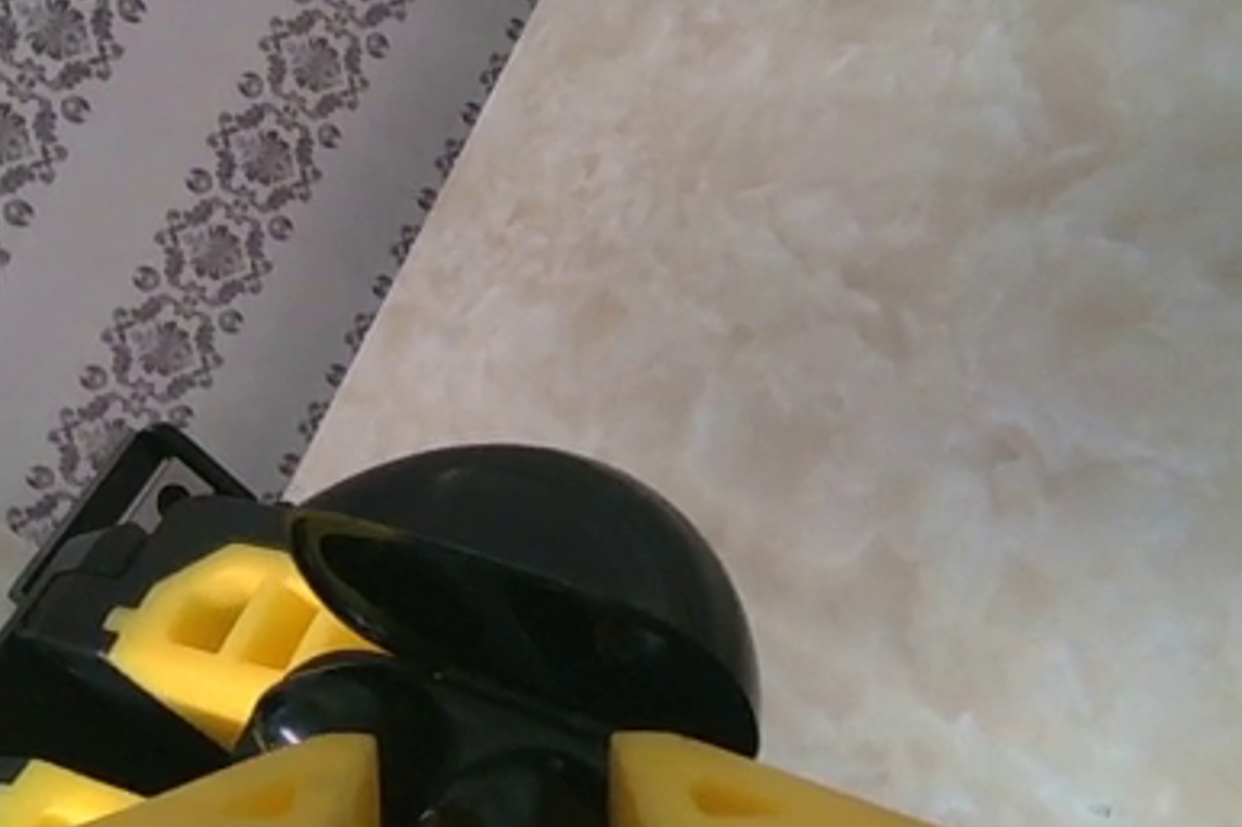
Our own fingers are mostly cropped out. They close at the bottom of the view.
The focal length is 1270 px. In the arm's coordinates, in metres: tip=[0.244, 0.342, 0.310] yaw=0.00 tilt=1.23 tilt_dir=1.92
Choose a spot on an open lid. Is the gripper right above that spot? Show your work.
Open lid: at (542, 571)
Where the gripper would land: (527, 806)
Error right in the picture ≈ 0.006 m
Error up in the picture ≈ 0.016 m
Picture right, in the arm's axes = (cos(yaw), sin(yaw)) = (cos(0.00), sin(0.00)) = (1.000, 0.000)
Picture up, in the arm's axes = (-sin(yaw), cos(yaw)) = (0.000, 1.000)
Move = error right * picture right + error up * picture up = 0.006 * (1.000, 0.000) + 0.016 * (0.000, 1.000) = (0.006, 0.016) m
New position = tip + move = (0.244, 0.342) + (0.006, 0.016) = (0.250, 0.358) m
Distance to move = sqrt(0.006^2 + 0.016^2) = 0.017 m
Lined up (within 0.02 m)? 0.017 < 0.02, so yes
